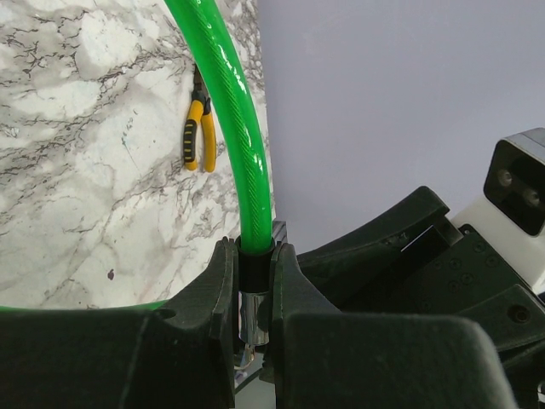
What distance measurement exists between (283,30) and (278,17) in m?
0.024

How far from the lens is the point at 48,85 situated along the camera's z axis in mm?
236

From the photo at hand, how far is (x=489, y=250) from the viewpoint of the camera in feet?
0.564

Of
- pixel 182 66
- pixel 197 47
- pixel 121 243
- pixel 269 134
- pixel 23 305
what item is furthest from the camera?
pixel 269 134

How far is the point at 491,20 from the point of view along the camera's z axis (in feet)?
1.700

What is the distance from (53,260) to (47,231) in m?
0.023

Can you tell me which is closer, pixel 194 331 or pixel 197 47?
pixel 194 331

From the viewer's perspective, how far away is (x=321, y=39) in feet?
1.985

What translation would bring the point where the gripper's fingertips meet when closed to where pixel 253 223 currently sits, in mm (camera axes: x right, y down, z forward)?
(-2, -13, -22)

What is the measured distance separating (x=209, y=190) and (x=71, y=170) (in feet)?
0.706

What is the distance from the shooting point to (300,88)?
64.9 centimetres

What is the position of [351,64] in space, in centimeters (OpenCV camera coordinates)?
(13.8, -26.3, 60.5)

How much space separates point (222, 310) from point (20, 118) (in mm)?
229

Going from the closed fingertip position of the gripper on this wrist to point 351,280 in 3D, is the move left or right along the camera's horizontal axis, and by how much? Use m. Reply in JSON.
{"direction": "right", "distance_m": 0.052}

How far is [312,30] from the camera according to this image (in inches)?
23.74

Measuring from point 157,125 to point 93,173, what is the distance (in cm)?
10.0

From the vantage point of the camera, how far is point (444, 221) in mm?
190

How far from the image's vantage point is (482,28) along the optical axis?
0.526 metres

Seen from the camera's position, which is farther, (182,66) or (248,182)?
(182,66)

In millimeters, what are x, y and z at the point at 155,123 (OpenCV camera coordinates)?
(-126, -89, 348)

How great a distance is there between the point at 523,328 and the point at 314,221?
614mm

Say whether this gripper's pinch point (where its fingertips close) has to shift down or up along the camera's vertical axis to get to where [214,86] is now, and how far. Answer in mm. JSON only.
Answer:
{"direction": "up", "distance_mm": 55}

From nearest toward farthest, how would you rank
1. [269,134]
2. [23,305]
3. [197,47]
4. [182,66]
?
[197,47] → [23,305] → [182,66] → [269,134]

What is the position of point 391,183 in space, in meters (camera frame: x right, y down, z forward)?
(0.231, -0.050, 0.665)

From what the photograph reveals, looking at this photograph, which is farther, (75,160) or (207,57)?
(75,160)

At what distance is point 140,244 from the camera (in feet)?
1.098

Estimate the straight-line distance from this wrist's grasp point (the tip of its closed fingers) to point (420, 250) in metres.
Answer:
0.105
